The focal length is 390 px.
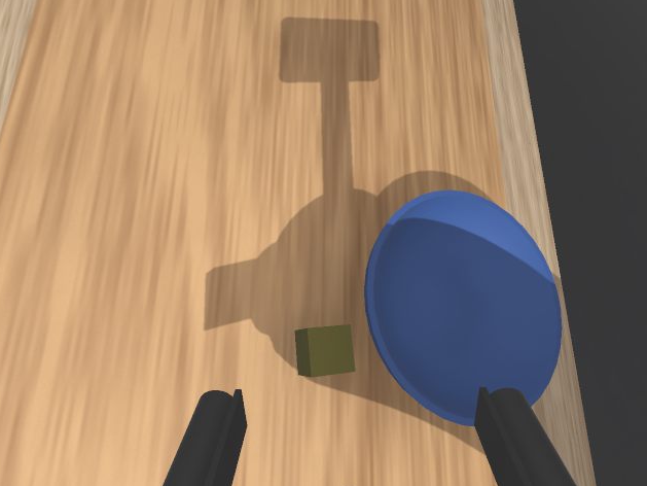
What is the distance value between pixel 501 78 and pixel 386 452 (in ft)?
0.847

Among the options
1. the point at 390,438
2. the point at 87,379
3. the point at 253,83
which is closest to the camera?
the point at 87,379

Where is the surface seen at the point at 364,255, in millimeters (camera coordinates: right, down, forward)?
(22, 7, 205)

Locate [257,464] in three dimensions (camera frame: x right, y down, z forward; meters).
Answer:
(-0.027, 0.092, 0.162)

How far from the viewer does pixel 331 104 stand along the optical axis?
22.3 cm

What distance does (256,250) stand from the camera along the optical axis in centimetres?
18.6

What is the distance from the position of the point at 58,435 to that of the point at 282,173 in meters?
0.143

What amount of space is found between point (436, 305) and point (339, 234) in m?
0.064

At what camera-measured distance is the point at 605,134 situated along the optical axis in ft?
4.698

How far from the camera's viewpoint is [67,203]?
164 mm

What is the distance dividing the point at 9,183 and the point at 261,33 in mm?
145

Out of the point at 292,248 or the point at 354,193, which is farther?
the point at 354,193

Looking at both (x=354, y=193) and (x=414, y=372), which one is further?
(x=354, y=193)

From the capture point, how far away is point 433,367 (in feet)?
0.641

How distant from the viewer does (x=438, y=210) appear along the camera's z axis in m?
0.202

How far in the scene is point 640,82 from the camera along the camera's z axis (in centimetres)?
160.5

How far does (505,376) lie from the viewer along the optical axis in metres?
0.194
